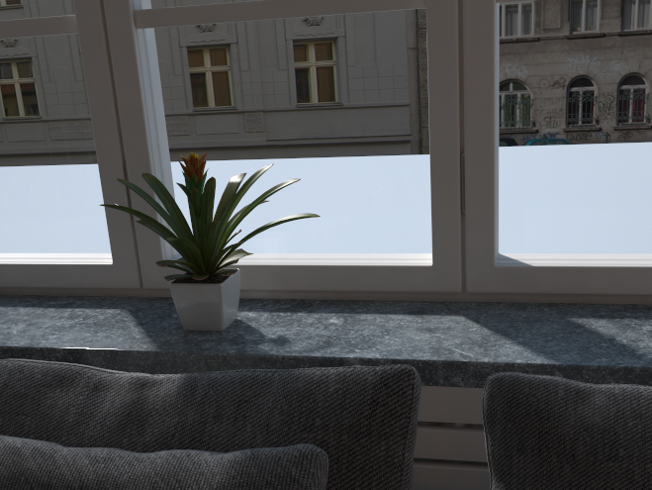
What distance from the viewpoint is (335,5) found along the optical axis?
165 centimetres

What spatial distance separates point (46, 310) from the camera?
184 cm

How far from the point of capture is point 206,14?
5.62 feet

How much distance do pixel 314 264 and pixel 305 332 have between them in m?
0.21

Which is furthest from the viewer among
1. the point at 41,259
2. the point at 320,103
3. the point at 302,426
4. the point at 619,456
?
the point at 320,103

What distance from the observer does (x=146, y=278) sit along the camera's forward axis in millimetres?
1872

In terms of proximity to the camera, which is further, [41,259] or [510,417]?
[41,259]

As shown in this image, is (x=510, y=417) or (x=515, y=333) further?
(x=515, y=333)

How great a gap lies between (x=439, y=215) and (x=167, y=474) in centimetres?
79

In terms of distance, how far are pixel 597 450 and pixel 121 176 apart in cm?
114

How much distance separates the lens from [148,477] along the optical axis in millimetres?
1121

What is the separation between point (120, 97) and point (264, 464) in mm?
951

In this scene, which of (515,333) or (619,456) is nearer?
(619,456)

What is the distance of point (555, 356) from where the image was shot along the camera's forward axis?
1.40 metres

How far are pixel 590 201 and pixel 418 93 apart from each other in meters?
14.4

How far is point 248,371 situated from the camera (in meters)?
1.27

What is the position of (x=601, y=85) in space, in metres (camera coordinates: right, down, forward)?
(16.16, -9.28, 52.74)

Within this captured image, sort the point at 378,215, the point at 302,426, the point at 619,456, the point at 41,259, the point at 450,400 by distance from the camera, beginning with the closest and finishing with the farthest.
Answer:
1. the point at 619,456
2. the point at 302,426
3. the point at 450,400
4. the point at 41,259
5. the point at 378,215

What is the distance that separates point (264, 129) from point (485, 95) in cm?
5771

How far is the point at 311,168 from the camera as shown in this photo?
56.3m

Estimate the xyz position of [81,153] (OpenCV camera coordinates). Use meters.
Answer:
(-16.64, -6.13, 60.55)

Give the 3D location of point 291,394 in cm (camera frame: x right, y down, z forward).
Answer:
(-5, 21, 122)

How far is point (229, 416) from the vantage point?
122 cm
